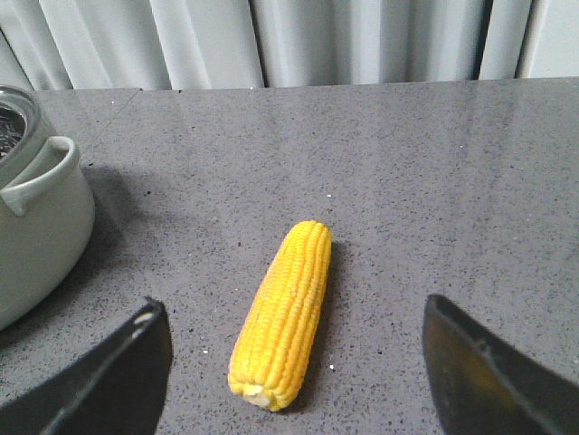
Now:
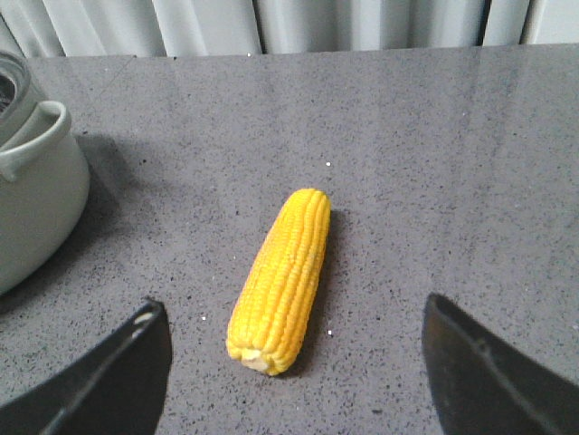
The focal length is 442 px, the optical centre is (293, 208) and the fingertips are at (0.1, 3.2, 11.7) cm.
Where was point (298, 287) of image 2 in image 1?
[300, 321]
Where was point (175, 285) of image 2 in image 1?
[178, 317]
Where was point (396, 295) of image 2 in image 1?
[397, 329]
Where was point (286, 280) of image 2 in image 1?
[287, 313]
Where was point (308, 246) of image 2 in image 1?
[309, 279]
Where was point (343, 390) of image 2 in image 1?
[345, 426]
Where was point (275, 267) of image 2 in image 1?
[277, 300]
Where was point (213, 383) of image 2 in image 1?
[215, 419]
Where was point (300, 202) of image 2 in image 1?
[302, 234]
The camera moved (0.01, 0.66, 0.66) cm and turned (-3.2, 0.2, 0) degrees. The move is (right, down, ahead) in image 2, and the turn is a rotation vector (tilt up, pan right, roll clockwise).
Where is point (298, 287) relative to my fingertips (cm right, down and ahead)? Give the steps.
Same point in image 1: (300, 321)
Lens distortion: small
Without the rotation = (300, 321) rotated by (3.2, -0.2, 0) degrees = (298, 295)
Parallax in y = 295 - 287 = 8 px, too small to triangulate
Depth by eye ≈ 30.3 cm
Right of the camera = (x - centre x) × depth / focal length = (298 - 293) × 30.3 / 442 = 0.3 cm
Down from the camera = (y - centre y) × depth / focal length = (287 - 208) × 30.3 / 442 = 5.4 cm
Offset = (right, down, depth) - fingertips = (0.3, 5.4, 30.3) - (0.1, 3.2, 11.7) = (0.2, 2.2, 18.6) cm
Between the fingers? no
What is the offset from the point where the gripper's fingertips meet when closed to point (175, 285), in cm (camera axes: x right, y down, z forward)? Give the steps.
Same point in image 1: (178, 317)
Lens distortion: small
Without the rotation = (178, 317) rotated by (3.2, -0.2, 0) degrees = (178, 291)
Parallax in y = 291 - 285 = 6 px, too small to triangulate
Depth by eye ≈ 36.7 cm
Right of the camera = (x - centre x) × depth / focal length = (175 - 293) × 36.7 / 442 = -9.8 cm
Down from the camera = (y - centre y) × depth / focal length = (285 - 208) × 36.7 / 442 = 6.4 cm
Offset = (right, down, depth) - fingertips = (-9.8, 6.4, 36.7) - (0.1, 3.2, 11.7) = (-9.9, 3.2, 25.0) cm
Between the fingers? no
